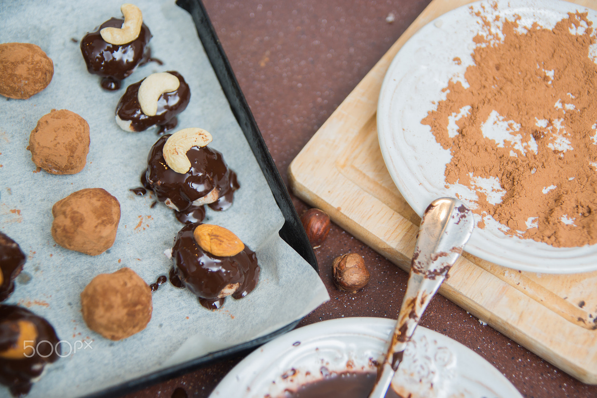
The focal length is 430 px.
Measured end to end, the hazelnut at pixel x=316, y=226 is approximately 16 millimeters.
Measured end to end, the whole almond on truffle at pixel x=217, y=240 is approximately 20 millimeters.
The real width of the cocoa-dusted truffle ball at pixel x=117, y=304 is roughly 25 millimeters.
